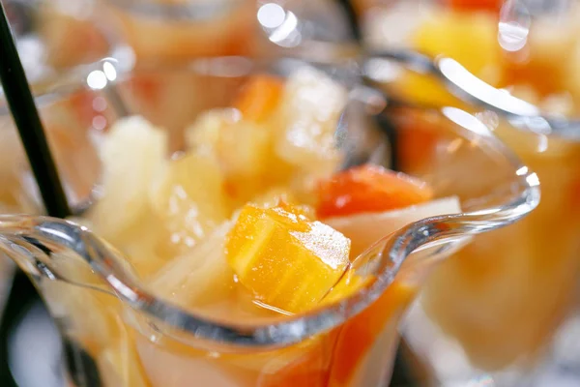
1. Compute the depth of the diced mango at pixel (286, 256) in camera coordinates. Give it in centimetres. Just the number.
16.6
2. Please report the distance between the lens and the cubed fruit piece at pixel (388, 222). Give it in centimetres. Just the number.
18.1
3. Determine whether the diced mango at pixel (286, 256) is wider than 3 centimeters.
nope
